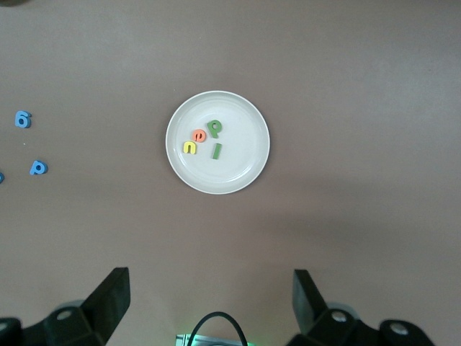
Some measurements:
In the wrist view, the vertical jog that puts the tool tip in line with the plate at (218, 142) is 7.7 centimeters up.
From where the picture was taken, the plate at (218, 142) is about 54.9 centimeters away.
